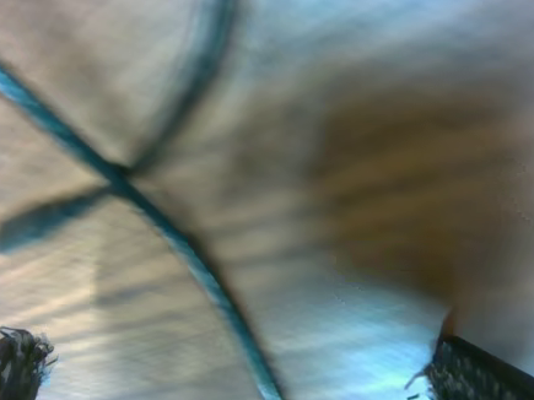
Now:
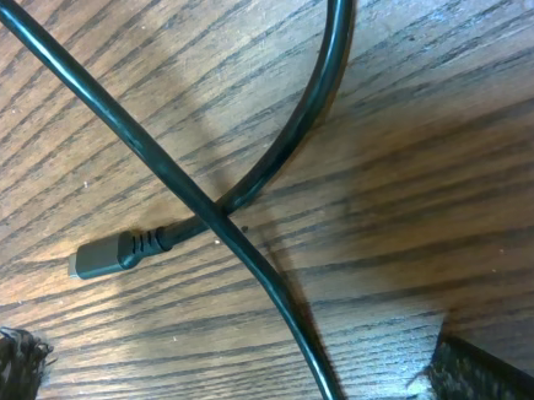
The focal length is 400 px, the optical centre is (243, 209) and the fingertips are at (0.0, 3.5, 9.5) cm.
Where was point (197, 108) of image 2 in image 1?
[104, 71]
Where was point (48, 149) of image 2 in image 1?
out of view
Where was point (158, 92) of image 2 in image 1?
[68, 57]
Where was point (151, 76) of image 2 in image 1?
[60, 41]
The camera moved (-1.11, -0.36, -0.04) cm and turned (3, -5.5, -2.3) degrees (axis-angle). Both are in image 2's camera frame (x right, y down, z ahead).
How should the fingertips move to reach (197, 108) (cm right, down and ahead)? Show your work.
In image 1: (104, 71)
Lens distortion: small
Corrected for the turn = (104, 71) rotated by (-3, 5.5, 2.3) degrees = (153, 93)
Parallax in x = 153 − 197 = -44 px
Pixels from centre = 153 − 243 = -90 px
Depth = (focal length × move right − pixels from centre × move ahead) ÷ parallax = (400 × (-1.11) − (-90) × (-0.04)) ÷ (-44) = (-444 − 3.6) ÷ (-44) = -447.6 ÷ (-44) = 10.2 cm
Right of the camera = (x − centre x) × depth ÷ focal length = (197 − 243) × 10.2 ÷ 400 = -1.2 cm
Down from the camera = (y − centre y) × depth ÷ focal length = (108 − 209) × 10.2 ÷ 400 = -2.6 cm
From the fingertips = (right, down, depth) − fingertips = (-1.2, -2.6, 10.2) − (0.0, 3.5, 9.5) = (-1.2, -6.1, 0.7) cm
Between the fingers? no
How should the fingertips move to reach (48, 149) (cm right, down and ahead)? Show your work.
In image 1: out of view, so can't triangulate
Depth ≈ 12.7 cm
Right of the camera = (x − centre x) × depth ÷ focal length = (48 − 243) × 12.7 ÷ 400 = -6.2 cm
Down from the camera = (y − centre y) × depth ÷ focal length = (149 − 209) × 12.7 ÷ 400 = -1.9 cm
From the fingertips = (right, down, depth) − fingertips = (-6.2, -1.9, 12.7) − (0.0, 3.5, 9.5) = (-6.2, -5.4, 3.2) cm
Between the fingers? no
